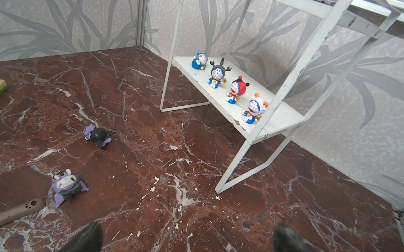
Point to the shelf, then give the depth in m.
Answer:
(283, 119), 0.373 m

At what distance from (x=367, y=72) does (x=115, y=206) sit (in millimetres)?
711

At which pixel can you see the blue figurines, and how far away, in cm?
(235,89), 33.3 cm

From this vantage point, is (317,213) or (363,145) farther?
(363,145)

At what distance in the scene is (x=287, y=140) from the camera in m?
0.456

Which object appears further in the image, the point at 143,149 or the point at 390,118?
the point at 390,118

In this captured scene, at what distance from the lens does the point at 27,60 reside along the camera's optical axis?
504 mm

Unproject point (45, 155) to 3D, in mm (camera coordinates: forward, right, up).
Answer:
(316, -314, -55)

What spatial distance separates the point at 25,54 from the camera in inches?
21.57

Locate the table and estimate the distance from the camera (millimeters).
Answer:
[185,162], 420 millimeters

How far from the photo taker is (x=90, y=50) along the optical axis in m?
0.726

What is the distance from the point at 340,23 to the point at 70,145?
1.566ft

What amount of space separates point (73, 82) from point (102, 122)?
19.9 cm

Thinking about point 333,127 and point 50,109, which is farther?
point 333,127

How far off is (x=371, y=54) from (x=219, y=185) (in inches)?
20.83

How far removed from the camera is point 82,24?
651 mm

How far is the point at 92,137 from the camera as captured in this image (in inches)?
13.95

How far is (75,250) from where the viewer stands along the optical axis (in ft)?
0.218

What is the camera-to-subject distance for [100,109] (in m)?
0.454

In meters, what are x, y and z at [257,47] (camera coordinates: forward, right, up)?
(0.648, 0.193, 0.262)
